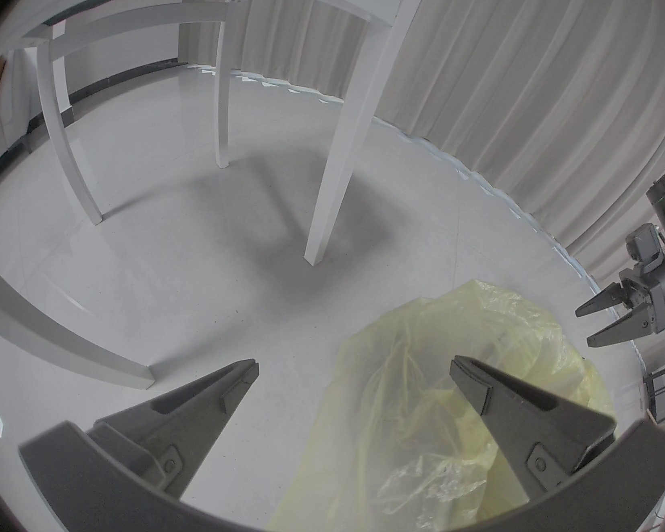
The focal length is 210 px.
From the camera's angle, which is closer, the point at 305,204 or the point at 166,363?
the point at 166,363

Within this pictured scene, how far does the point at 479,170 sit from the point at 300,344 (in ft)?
4.08

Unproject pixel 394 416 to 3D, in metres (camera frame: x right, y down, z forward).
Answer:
(0.088, 0.225, 0.263)

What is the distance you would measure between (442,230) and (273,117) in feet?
2.58

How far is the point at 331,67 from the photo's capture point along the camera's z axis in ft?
2.99

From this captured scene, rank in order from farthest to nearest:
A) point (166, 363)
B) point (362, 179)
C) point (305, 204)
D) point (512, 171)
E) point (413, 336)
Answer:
point (512, 171) > point (362, 179) > point (305, 204) > point (413, 336) > point (166, 363)

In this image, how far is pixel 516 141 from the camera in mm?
723

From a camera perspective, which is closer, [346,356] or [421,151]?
[346,356]

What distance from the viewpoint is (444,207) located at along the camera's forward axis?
64.9cm

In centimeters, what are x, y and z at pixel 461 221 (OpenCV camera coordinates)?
(44.3, -15.3, 63.4)

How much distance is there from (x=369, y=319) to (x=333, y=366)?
10.3 centimetres

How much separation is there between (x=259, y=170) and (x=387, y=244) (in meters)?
0.38

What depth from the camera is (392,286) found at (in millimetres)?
408

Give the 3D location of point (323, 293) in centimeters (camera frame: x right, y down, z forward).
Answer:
(-1.6, 4.8, 36.3)

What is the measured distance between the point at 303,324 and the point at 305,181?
0.37 metres

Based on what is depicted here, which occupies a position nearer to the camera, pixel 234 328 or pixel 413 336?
pixel 234 328

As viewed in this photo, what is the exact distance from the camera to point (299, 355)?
0.30m

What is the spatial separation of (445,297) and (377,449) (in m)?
0.33

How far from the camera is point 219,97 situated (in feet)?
1.10

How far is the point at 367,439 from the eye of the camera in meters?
0.24

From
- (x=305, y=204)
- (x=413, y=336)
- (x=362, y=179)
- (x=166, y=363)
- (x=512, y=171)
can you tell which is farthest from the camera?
(x=512, y=171)

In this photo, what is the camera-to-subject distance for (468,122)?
31.79 inches

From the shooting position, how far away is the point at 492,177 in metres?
0.91
